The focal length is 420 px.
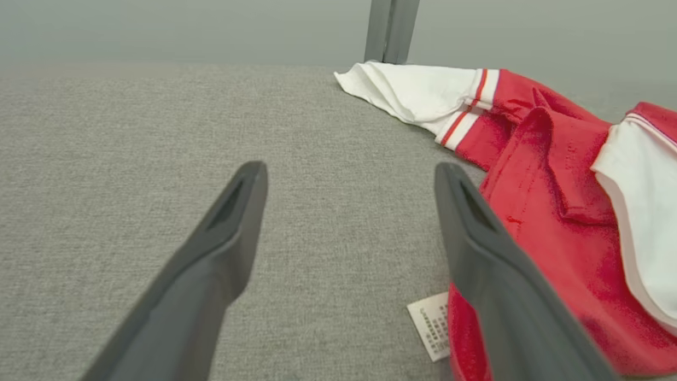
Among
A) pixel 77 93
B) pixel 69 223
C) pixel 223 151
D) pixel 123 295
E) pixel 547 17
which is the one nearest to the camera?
pixel 123 295

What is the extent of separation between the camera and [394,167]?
0.851ft

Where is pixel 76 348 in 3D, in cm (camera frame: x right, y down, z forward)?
(-10.2, 6.2, 16.6)

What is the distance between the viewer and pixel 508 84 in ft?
0.94

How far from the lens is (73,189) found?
22.5 cm

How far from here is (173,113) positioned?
0.940 ft

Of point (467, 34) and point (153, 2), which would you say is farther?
point (467, 34)

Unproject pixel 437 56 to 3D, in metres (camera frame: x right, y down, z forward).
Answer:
(0.172, -0.230, 0.693)

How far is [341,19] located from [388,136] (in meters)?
0.41

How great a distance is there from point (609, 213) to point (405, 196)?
0.10 metres

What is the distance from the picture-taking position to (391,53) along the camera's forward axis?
2.218ft

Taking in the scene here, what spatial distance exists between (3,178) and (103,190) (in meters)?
0.06

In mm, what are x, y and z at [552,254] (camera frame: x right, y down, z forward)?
(98, 29, 190)

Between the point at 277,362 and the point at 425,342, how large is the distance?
6.2cm

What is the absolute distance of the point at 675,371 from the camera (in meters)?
0.18

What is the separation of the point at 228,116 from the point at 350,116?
87 mm

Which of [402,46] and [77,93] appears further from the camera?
[402,46]

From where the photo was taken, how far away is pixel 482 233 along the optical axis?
8.3 cm

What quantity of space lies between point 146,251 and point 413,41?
0.59m

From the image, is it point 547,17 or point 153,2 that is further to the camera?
point 547,17

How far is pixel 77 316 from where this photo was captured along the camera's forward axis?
175 millimetres

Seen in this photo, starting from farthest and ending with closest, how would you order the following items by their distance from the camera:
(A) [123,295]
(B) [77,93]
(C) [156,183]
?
(B) [77,93] → (C) [156,183] → (A) [123,295]

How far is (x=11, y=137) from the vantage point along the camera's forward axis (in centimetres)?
25.4
